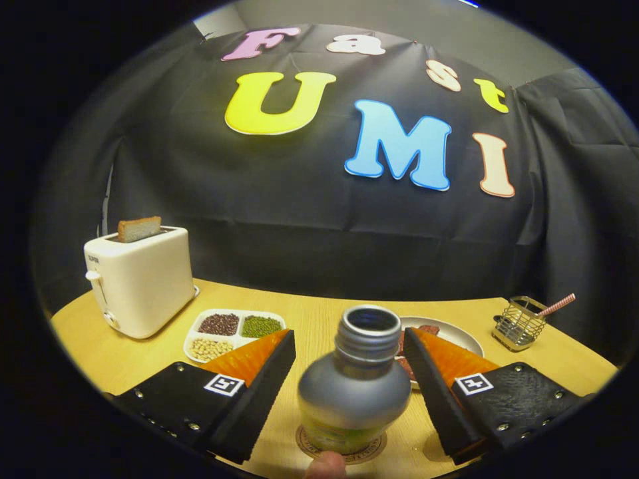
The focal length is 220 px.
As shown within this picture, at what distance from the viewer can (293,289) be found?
567mm

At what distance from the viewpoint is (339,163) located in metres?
0.532

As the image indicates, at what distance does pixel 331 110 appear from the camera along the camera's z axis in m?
0.512

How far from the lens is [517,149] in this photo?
1.861 feet

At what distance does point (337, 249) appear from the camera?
56.0 cm

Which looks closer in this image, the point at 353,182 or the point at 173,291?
the point at 173,291

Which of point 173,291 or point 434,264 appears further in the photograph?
point 434,264

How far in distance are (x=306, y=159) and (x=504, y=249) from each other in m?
0.773

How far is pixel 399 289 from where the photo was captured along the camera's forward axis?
1.926ft

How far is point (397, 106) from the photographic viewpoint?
0.525 metres

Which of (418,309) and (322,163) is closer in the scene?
(418,309)

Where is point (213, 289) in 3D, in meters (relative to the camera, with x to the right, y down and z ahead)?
(-0.249, 0.127, 0.454)

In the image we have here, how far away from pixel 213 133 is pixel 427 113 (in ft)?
2.145

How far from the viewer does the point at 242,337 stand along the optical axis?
0.258 meters

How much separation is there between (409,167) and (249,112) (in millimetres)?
487

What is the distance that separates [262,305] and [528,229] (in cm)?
100.9

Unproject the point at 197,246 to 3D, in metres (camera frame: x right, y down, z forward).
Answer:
(-0.337, 0.018, 0.533)

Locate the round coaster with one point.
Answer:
[367,452]
